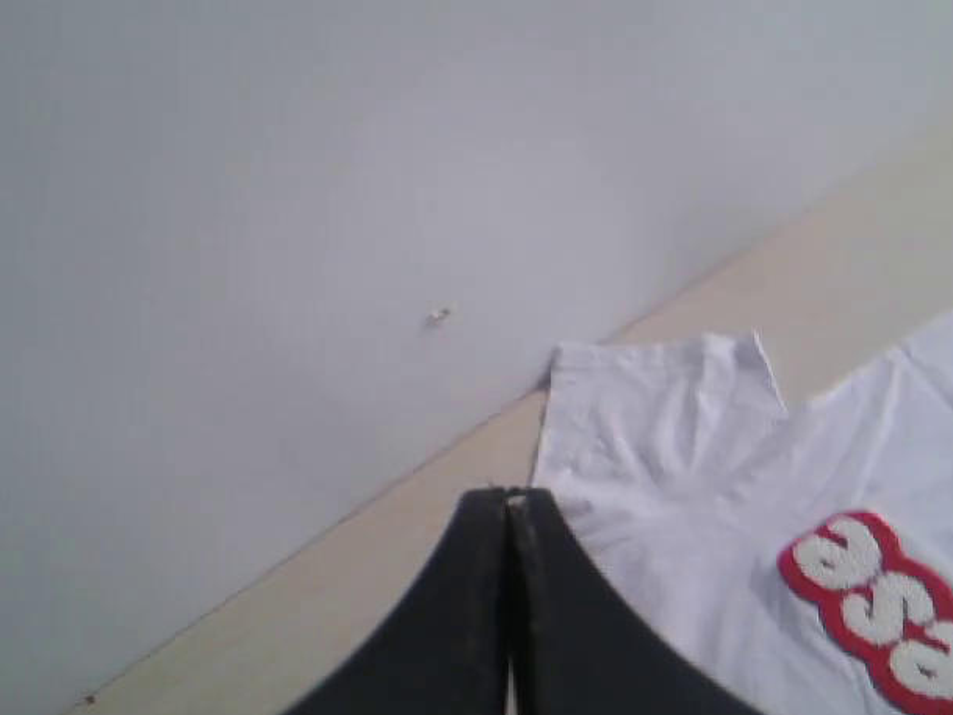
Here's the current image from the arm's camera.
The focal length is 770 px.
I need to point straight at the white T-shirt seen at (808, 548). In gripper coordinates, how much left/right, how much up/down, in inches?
Right: 7.1 inches; down: 8.0 inches
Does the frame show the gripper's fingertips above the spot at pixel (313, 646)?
Yes
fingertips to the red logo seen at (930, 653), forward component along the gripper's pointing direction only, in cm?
21.7 centimetres
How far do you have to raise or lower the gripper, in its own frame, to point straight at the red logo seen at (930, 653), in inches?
Down: 8.6 inches
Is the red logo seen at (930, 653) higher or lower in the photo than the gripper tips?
Lower
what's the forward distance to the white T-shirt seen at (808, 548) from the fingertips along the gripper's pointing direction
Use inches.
11.2 inches
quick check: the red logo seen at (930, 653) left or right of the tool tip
Right
